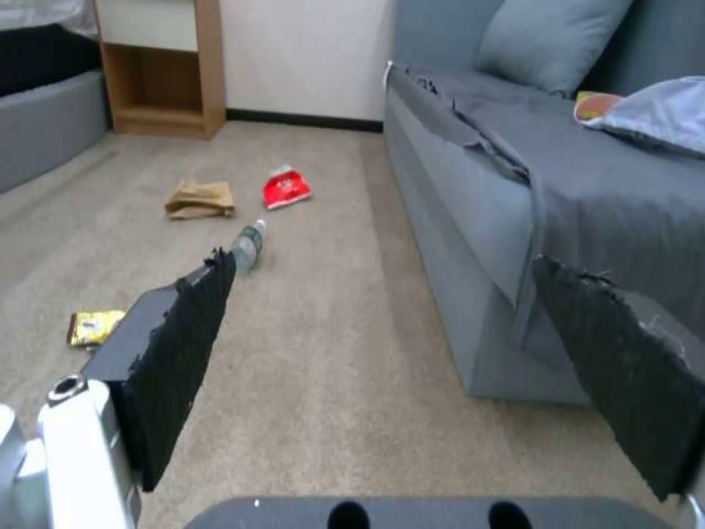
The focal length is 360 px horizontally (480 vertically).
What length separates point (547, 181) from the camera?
0.46 meters

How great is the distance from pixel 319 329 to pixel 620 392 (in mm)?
664

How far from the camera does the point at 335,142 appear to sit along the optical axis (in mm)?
1709

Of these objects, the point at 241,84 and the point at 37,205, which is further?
the point at 241,84

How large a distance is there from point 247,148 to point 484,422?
127.2 centimetres

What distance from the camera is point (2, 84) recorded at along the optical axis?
103.1 cm

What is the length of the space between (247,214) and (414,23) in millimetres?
1060

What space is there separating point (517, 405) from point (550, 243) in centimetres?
28.2

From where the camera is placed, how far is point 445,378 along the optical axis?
663mm

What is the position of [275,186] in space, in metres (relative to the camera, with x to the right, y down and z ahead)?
(-0.248, -0.187, 1.133)

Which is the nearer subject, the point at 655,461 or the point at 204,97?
the point at 655,461

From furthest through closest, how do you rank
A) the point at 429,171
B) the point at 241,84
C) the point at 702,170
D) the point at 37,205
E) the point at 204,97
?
the point at 241,84, the point at 204,97, the point at 37,205, the point at 429,171, the point at 702,170

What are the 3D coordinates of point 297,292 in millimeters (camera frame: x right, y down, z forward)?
(-127, 46, 812)

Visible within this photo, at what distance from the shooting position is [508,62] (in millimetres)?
1295

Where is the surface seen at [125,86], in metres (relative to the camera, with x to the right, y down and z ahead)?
(-0.986, -0.584, 1.538)

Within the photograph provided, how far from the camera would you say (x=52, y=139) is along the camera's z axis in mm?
1164

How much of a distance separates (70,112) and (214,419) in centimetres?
118.5

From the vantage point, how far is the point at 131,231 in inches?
36.92

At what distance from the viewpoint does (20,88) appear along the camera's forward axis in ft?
3.57

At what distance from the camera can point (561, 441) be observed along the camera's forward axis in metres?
0.58

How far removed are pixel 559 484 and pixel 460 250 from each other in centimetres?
31.3

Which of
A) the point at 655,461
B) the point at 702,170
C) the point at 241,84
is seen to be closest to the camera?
the point at 655,461
